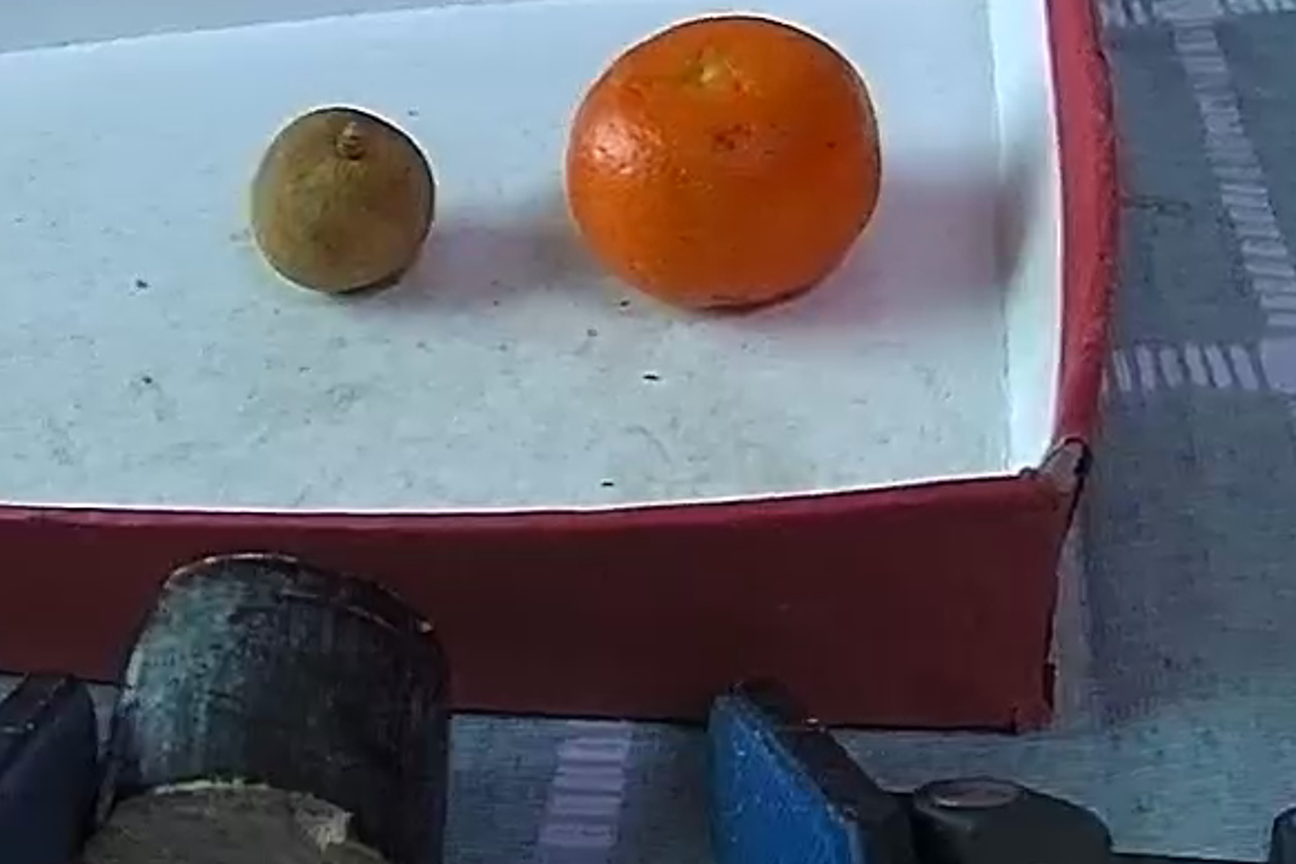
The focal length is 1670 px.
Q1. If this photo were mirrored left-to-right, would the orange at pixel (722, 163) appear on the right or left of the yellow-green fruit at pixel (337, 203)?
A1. left

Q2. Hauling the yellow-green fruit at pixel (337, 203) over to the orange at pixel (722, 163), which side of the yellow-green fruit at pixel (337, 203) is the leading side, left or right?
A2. right

